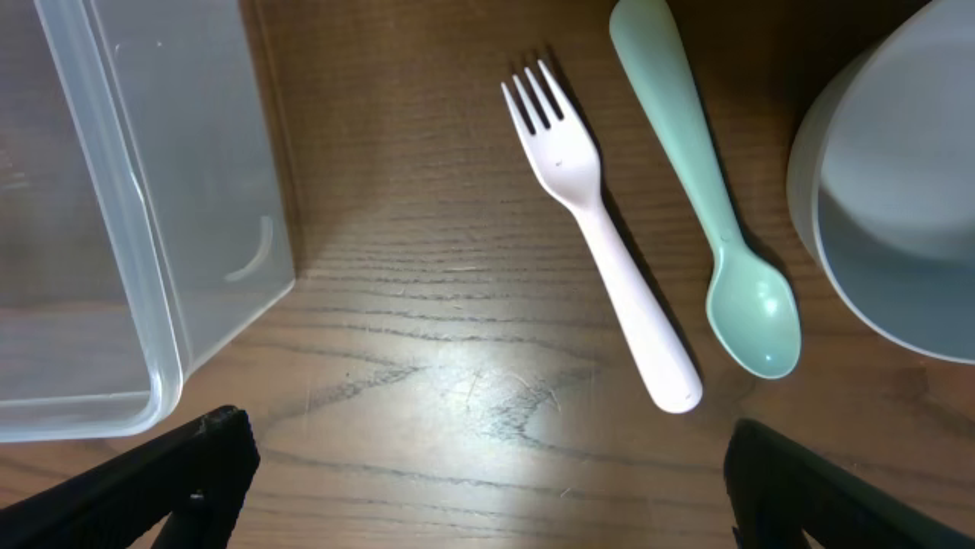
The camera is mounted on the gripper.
Moving the mint green spoon at x=753, y=314 the greatest distance sideways to touch a side border, which border, left or right, would it touch?
left
Which of the mint green spoon at x=753, y=314 or the white fork at x=559, y=150 could be slid left, as the camera sees it, without getting any closer to the other?
the white fork
Moving sideways at a steady speed, the container at x=881, y=162 would exit the picture quickest by heading which way, left or right?
right
